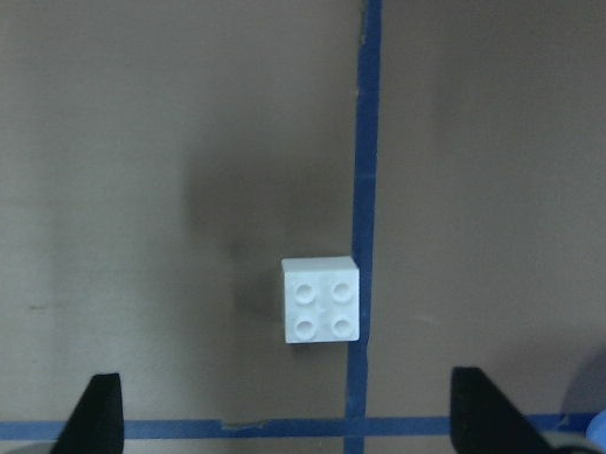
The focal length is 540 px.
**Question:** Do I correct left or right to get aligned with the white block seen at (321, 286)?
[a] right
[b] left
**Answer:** a

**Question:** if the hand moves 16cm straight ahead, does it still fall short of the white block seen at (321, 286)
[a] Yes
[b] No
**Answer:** b

